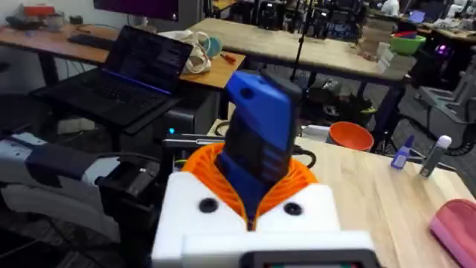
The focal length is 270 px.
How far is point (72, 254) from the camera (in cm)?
126.5
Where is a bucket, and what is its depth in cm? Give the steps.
Pixel: (349, 136)
Opposite edges: (330, 130), (373, 141)
Size in the image = sqrt((373 - 330)^2 + (141 - 130)^2) = 44 px
Real size: about 15.1 cm
Depth = focal length * real size / size in the image = 270 * 15.1 / 44 = 92.7 cm
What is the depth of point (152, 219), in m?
0.343
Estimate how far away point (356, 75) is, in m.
1.980
